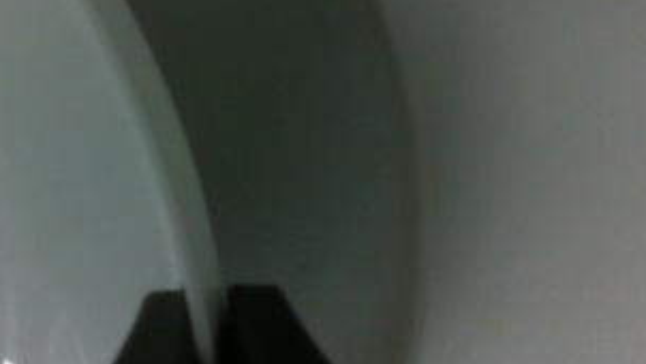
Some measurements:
Tell me the distance between the camera and pixel (x=135, y=219).
5.0 inches
From the camera, how far is pixel (x=510, y=150)?
5.8 inches
How far off is pixel (x=264, y=155) from pixel (x=105, y=279)?
1.5 inches
I want to know how far pixel (x=458, y=31) is from the camera.
5.6 inches
What distance separates pixel (x=264, y=155) from the camera?
6.1 inches
In this picture, how far from the camera is pixel (x=105, y=279)?
5.1 inches
Please estimate how far pixel (x=368, y=277) lies from pixel (x=396, y=123).
1.0 inches
Estimate the distance between the camera and pixel (x=396, y=123).
5.8 inches
